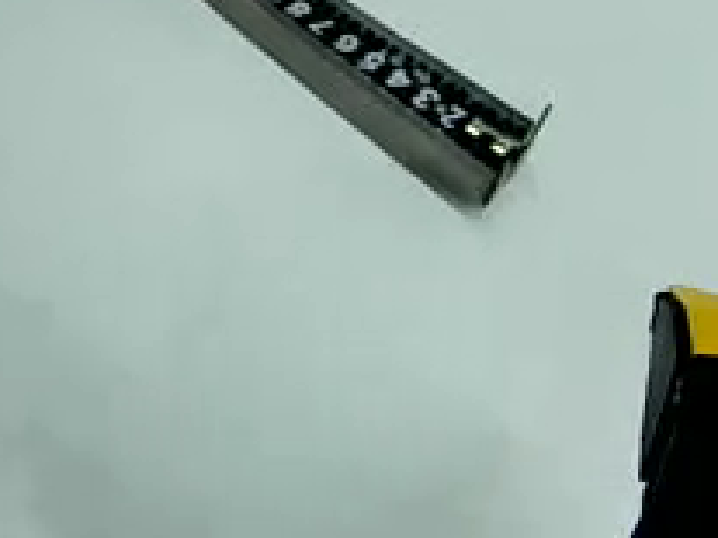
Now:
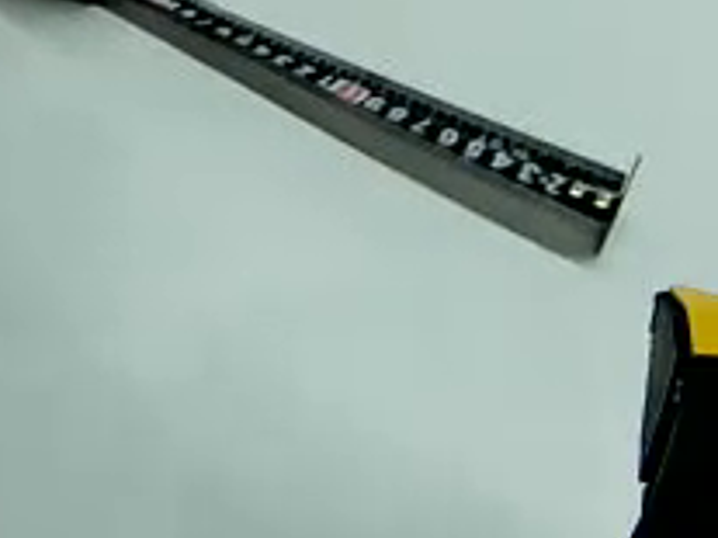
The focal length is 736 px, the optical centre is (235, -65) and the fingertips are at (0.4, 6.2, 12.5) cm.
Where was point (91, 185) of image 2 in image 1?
out of view
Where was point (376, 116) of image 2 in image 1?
[277, 8]
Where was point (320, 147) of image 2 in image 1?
[219, 37]
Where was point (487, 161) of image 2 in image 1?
[383, 77]
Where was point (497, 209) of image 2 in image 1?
[386, 134]
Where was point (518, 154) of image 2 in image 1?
[418, 76]
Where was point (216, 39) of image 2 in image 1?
out of view
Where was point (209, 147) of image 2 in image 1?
[102, 15]
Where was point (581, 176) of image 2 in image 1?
[482, 114]
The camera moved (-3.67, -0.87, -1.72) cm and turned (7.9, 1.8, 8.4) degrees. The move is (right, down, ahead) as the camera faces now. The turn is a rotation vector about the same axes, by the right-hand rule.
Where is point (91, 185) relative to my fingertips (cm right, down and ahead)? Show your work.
Same point in image 1: out of view, so can't triangulate
Depth ~ 23.8 cm
Right of the camera ~ -4.9 cm
Down from the camera ~ 8.5 cm
Offset = (right, down, depth) - fingertips = (-4.9, 8.5, 23.8) - (0.4, 6.2, 12.5) = (-5.3, 2.3, 11.3) cm
Would closing now pinch that exact spot? no
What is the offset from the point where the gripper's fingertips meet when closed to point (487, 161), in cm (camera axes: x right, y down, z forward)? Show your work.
Same point in image 1: (383, 77)
Lens distortion: too large to triangulate
Depth ~ 21.8 cm
Right of the camera ~ 8.1 cm
Down from the camera ~ 7.2 cm
Offset = (right, down, depth) - fingertips = (8.1, 7.2, 21.8) - (0.4, 6.2, 12.5) = (7.7, 1.0, 9.3) cm
Would closing now pinch that exact spot? no
